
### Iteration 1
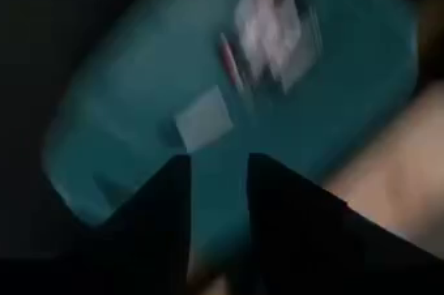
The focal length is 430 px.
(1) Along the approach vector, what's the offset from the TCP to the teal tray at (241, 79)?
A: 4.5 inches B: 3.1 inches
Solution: A
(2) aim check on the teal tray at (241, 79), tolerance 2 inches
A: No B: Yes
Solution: B

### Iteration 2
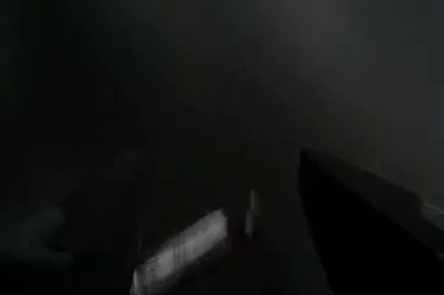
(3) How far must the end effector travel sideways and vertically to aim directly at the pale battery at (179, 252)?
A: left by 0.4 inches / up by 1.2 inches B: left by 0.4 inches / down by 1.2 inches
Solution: B
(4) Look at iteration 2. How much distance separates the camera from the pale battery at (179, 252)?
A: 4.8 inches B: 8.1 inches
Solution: A
